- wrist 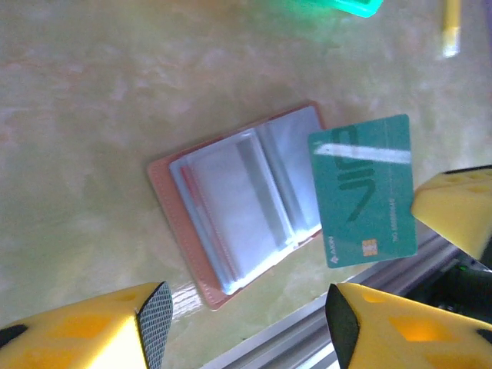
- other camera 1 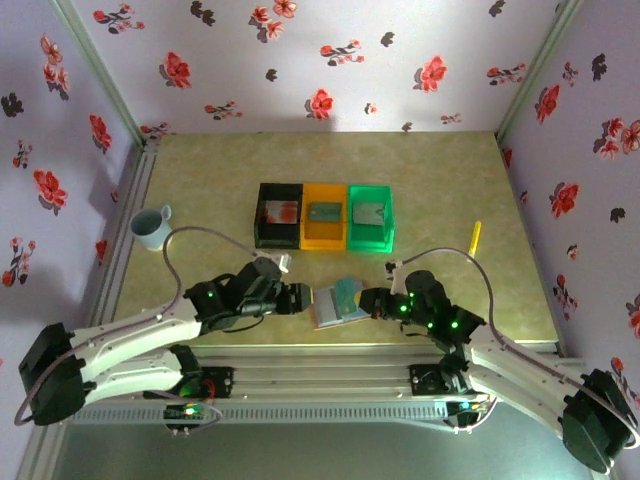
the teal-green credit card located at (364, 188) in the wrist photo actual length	83 millimetres
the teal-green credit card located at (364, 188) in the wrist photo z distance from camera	168 millimetres
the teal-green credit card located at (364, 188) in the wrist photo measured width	53 millimetres
